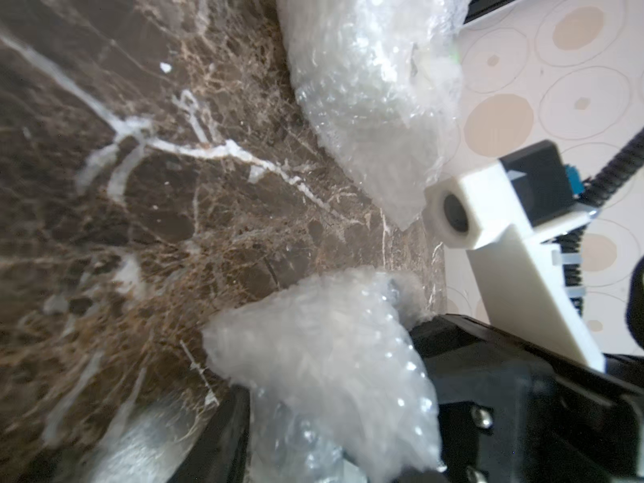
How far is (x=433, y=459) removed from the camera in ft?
0.213

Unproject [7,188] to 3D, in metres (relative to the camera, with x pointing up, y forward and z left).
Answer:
(0.013, 0.066, 0.083)

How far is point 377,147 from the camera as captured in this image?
0.169 m

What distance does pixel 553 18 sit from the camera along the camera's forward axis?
0.477m

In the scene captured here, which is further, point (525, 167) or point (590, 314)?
point (590, 314)

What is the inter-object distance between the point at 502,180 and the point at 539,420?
8.2cm

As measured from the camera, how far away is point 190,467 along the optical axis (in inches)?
2.33

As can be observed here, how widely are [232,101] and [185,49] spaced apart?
0.026 meters

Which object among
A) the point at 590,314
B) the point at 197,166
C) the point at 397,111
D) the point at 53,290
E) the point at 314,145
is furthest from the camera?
the point at 590,314

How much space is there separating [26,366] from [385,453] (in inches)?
3.79

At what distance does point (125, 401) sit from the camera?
0.282 feet

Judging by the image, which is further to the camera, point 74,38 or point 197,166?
point 197,166

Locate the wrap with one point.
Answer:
(323, 367)

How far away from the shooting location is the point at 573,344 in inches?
4.36

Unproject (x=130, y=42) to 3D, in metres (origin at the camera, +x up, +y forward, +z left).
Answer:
(0.067, 0.092, 0.069)

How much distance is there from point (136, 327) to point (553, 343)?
16.3cm

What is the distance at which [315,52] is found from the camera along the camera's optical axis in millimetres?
122

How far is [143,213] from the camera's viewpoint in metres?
0.094
